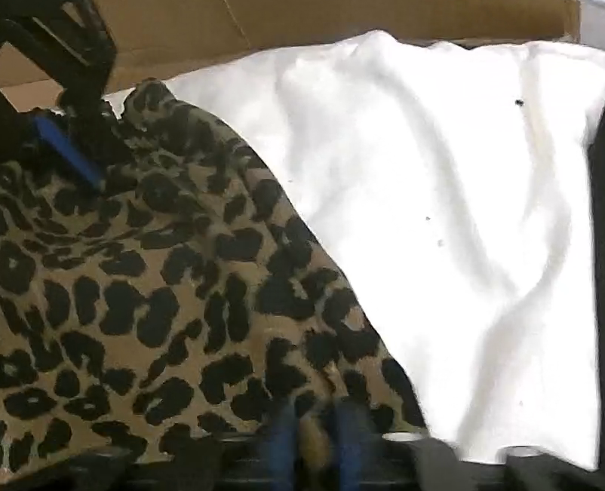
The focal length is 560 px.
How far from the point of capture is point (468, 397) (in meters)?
0.156

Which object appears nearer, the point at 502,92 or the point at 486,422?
the point at 486,422

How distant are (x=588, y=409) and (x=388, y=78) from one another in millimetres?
180

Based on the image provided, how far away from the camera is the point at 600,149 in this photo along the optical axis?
0.183 metres

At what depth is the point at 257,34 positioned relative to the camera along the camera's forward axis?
0.377 metres

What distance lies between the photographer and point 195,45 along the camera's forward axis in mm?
415

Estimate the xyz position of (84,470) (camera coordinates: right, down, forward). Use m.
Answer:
(-0.035, 0.035, 0.079)

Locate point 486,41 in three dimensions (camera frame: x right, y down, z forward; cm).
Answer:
(10.3, -11.7, 29.0)

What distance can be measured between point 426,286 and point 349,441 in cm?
9.1

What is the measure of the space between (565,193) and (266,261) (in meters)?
0.110

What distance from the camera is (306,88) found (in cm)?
28.6

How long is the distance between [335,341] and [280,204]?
2.83 inches

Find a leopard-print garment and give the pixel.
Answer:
(97, 312)

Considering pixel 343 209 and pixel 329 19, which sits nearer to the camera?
pixel 343 209

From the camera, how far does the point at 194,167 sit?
260 mm

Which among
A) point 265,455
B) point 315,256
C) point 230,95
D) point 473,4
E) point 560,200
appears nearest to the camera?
point 265,455

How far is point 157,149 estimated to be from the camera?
0.283 m

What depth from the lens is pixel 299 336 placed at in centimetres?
17.9
